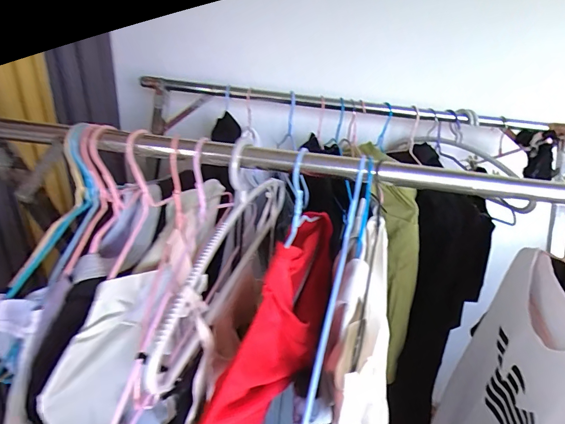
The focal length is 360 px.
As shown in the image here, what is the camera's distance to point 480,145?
86.0 centimetres

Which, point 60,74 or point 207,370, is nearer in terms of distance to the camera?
point 207,370

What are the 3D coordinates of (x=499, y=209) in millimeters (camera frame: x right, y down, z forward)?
(542, -8, 852)

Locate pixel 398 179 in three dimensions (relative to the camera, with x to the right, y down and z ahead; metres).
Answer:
(0.135, -0.038, 0.405)

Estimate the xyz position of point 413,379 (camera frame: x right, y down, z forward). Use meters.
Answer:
(0.340, 0.431, 0.915)

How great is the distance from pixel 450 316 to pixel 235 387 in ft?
2.29

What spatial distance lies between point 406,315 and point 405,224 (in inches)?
8.23

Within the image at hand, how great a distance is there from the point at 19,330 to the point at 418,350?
32.21 inches

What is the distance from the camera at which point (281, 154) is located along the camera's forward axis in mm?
420

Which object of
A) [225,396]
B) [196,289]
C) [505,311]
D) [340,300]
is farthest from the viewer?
[505,311]

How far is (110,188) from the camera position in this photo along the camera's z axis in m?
0.50

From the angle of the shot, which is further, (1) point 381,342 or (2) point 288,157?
(1) point 381,342

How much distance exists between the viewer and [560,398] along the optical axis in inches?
15.15

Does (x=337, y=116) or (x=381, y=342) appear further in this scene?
(x=337, y=116)

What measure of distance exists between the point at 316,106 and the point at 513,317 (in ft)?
1.87

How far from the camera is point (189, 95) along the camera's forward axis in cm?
93.2

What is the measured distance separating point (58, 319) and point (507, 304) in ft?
2.13

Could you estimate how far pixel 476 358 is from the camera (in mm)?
670

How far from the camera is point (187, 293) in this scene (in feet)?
1.16

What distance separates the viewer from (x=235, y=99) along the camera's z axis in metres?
0.87

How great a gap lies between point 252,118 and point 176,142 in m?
0.48

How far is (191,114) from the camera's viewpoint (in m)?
0.88

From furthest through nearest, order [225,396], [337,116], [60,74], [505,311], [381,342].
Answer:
[60,74] > [337,116] > [505,311] > [381,342] > [225,396]
